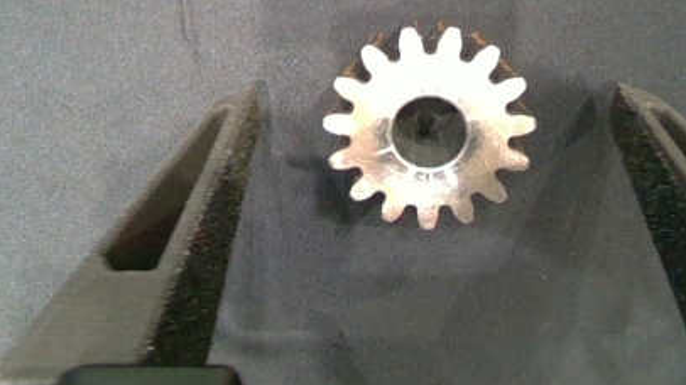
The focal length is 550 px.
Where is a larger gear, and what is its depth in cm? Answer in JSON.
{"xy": [441, 81], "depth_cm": 10.4}
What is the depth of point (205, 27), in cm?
12.7
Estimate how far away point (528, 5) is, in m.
0.123
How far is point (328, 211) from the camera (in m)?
0.139
